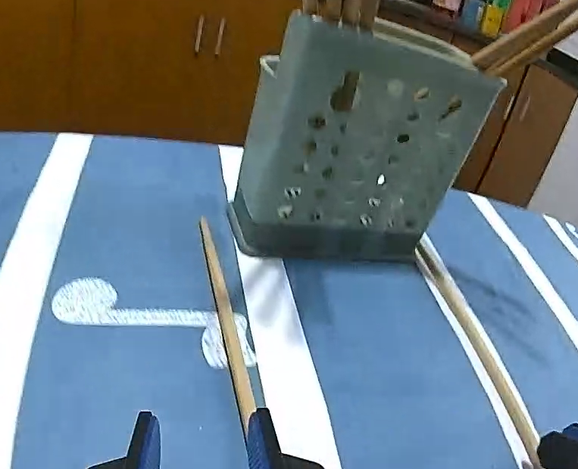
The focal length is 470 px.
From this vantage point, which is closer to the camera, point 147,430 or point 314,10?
point 147,430

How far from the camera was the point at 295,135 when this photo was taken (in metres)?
0.240

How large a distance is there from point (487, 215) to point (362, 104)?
10.87 inches

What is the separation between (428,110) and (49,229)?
0.229 m

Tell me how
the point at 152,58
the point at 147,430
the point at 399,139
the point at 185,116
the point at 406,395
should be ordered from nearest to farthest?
the point at 147,430 < the point at 406,395 < the point at 399,139 < the point at 152,58 < the point at 185,116

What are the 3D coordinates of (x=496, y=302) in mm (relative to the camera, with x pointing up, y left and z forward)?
(-45, -157, 323)

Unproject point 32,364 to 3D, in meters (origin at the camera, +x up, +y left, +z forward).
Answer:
(-0.054, 0.110, 0.174)

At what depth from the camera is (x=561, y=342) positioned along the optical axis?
0.312 metres

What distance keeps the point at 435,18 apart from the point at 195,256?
58.16 inches

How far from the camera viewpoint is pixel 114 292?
0.736 feet

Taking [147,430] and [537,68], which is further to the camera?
[537,68]

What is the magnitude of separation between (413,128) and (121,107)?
123.9 centimetres

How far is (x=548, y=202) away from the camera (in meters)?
1.926

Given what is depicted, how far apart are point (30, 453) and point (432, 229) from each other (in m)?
0.339

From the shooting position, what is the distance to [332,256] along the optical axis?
301mm

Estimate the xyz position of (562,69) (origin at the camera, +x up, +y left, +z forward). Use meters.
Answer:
(0.736, -1.189, 1.667)

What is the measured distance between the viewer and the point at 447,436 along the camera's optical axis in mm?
209

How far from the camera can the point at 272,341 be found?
22.8 centimetres

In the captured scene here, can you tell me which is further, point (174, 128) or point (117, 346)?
point (174, 128)

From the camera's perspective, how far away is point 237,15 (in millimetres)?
1251

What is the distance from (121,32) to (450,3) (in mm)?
1453

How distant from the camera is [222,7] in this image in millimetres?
1224

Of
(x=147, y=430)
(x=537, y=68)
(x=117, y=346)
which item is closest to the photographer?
(x=147, y=430)
